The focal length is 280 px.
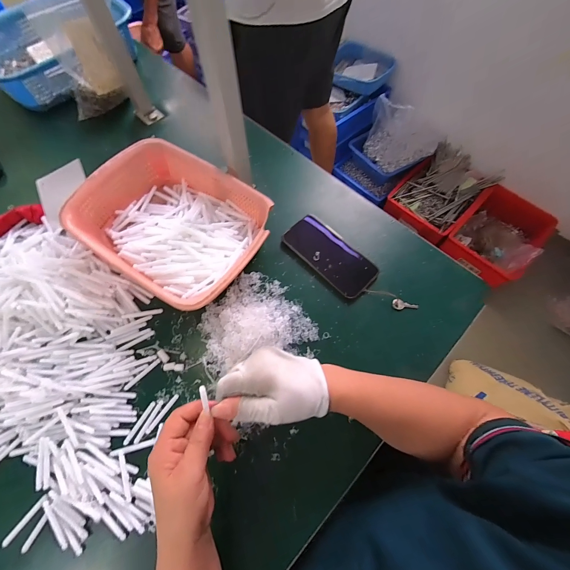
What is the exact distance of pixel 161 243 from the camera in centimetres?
45.0

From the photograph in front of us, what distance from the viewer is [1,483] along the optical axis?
353 millimetres

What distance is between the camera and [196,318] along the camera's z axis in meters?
0.44

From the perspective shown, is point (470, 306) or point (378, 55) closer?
point (470, 306)

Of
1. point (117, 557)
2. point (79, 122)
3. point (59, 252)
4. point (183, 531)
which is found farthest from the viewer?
point (79, 122)

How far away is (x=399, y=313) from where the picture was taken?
43.8cm

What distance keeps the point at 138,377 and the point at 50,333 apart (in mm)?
151

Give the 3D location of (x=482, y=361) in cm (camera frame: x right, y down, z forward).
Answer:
(101.8, 39.6, 145.6)

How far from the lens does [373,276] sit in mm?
450

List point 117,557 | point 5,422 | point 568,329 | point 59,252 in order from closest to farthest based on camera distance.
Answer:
1. point 117,557
2. point 5,422
3. point 59,252
4. point 568,329

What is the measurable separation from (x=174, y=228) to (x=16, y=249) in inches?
10.19

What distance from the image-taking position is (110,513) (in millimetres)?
338

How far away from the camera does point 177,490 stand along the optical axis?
26.0cm

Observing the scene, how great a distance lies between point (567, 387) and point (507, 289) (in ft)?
1.58

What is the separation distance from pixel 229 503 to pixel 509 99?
1598 millimetres

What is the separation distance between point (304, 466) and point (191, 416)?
166 millimetres

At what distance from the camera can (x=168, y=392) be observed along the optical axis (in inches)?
15.64

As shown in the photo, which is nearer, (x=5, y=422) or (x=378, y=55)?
(x=5, y=422)

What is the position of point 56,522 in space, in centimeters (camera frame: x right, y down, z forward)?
(-27.1, 28.1, 33.4)

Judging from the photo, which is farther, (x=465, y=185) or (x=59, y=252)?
(x=465, y=185)

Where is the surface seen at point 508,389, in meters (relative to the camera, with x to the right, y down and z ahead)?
(0.690, 0.321, 0.871)

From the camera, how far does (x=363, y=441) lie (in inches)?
14.28

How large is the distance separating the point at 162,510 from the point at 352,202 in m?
0.51
